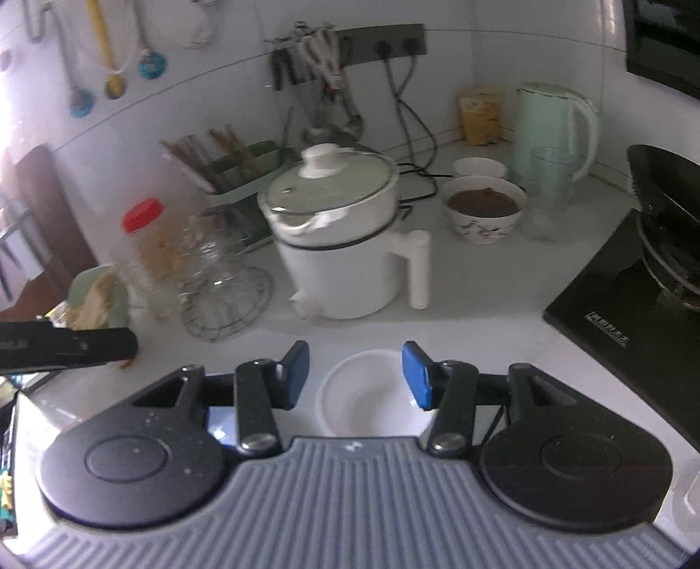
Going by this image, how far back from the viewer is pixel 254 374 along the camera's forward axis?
0.274ft

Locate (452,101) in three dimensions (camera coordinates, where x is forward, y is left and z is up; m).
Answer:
(0.815, -0.280, 0.475)

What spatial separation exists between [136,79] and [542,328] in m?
0.783

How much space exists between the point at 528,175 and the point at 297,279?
430mm

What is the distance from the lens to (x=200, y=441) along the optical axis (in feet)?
0.166

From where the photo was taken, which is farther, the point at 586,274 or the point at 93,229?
the point at 93,229

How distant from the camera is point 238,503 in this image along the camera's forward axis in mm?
38

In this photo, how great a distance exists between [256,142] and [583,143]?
0.672m

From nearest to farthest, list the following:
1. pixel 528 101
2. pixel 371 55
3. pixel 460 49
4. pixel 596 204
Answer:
pixel 528 101
pixel 596 204
pixel 371 55
pixel 460 49

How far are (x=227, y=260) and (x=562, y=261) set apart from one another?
0.522 metres

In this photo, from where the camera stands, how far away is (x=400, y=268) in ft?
1.455

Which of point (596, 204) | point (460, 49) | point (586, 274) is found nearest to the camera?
point (586, 274)

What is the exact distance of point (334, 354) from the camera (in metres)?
0.408

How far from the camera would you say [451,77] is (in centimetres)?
77.4

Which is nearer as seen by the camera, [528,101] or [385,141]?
[528,101]

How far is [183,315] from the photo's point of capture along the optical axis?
19.87 inches

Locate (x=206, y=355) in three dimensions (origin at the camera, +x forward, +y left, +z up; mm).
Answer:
(435, 221, -131)

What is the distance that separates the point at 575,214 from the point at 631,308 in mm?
273

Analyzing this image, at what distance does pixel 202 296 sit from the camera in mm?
535

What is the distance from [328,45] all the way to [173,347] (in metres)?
0.578

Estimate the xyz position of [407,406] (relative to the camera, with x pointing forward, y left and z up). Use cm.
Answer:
(33.5, -5.9, -15.5)

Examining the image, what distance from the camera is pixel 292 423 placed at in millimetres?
338

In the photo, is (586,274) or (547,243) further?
(547,243)
